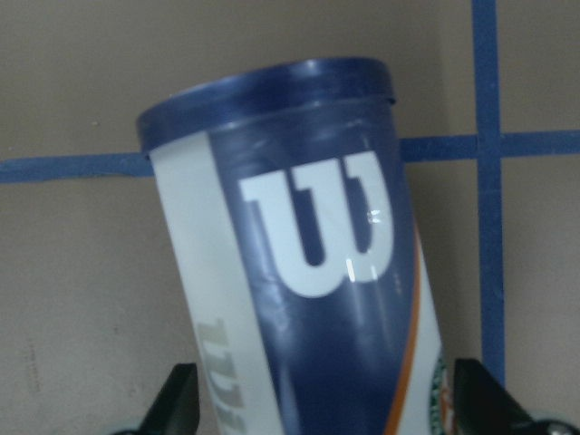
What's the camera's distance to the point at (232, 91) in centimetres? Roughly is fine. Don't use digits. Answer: Ten centimetres
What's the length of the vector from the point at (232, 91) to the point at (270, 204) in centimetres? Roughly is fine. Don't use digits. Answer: Three centimetres
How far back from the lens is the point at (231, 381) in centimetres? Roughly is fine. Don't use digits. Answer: Twelve centimetres
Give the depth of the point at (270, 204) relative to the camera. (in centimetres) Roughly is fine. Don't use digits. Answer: Ten centimetres
